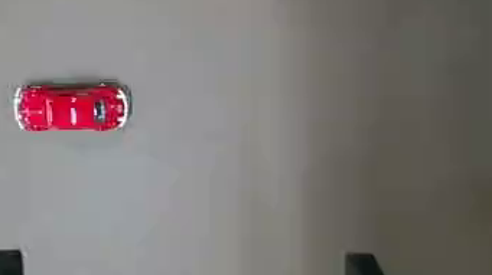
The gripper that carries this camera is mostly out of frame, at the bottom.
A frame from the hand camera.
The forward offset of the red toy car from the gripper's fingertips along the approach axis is 0.406m.
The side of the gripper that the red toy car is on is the left.
